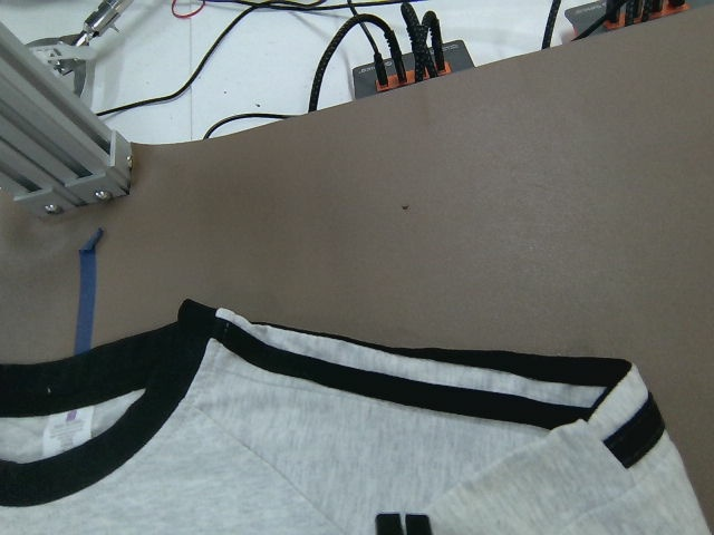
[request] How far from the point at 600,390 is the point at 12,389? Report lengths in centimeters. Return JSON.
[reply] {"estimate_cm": 29.3}
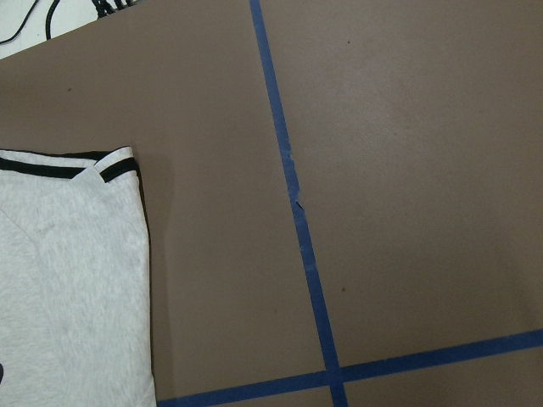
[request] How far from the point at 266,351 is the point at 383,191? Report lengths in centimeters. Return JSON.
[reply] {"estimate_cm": 15.2}
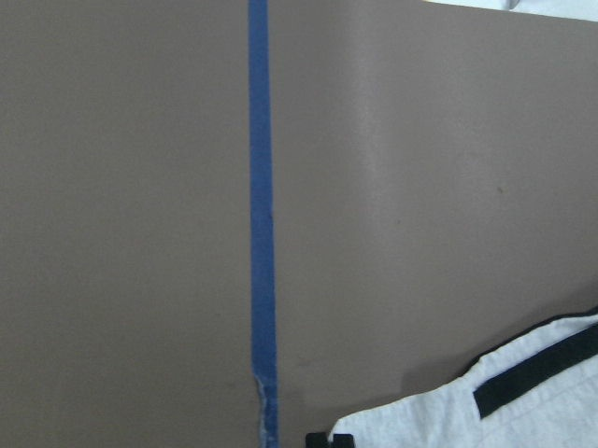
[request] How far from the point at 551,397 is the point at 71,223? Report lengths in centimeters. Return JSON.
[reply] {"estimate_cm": 21.9}
